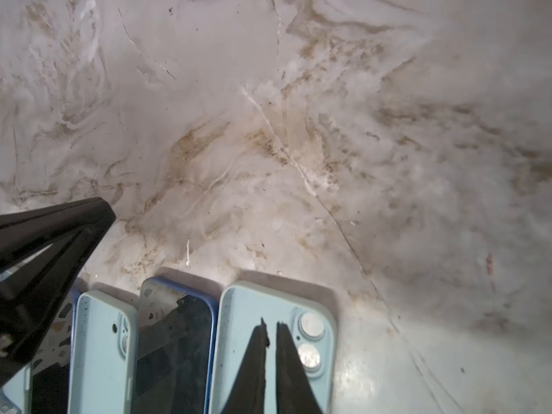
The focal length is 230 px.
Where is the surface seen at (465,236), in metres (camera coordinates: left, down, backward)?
(-0.091, 0.013, -0.113)

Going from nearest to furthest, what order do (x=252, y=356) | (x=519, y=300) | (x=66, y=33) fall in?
(x=252, y=356)
(x=519, y=300)
(x=66, y=33)

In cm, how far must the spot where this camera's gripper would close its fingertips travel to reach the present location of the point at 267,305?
5.3

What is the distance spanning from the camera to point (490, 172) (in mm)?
110

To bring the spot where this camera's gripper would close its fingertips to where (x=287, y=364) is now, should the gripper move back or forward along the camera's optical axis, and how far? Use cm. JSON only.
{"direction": "back", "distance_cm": 2.4}

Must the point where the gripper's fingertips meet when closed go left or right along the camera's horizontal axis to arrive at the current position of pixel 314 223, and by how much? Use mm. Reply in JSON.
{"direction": "right", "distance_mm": 26}

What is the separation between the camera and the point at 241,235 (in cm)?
15.8

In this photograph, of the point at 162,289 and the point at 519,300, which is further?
the point at 162,289

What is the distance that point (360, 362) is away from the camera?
0.426 feet

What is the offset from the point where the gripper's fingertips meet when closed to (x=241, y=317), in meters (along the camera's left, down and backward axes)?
(0.020, 0.020, -0.061)

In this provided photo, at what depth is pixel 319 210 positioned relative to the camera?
0.14 m

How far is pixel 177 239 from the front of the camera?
0.18 metres

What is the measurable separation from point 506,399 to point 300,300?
9.9 centimetres

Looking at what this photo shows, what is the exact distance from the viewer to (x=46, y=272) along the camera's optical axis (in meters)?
0.12

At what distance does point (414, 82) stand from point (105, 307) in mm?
279

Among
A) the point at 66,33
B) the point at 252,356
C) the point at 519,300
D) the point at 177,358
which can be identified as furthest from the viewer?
the point at 66,33

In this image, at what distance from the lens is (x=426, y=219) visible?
0.12 metres

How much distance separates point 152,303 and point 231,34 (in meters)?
0.20

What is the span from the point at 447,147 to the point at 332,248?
75 millimetres

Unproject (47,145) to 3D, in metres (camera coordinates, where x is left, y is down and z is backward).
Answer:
(0.247, -0.062, -0.245)

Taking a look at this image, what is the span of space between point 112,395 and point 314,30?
309 mm

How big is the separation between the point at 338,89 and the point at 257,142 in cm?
5.8

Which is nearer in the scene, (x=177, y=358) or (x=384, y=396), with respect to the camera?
(x=384, y=396)

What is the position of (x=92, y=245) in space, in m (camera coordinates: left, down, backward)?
(0.105, 0.021, -0.130)

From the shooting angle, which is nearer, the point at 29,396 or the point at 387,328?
the point at 387,328

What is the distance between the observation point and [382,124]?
0.13 metres

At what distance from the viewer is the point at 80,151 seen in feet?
0.73
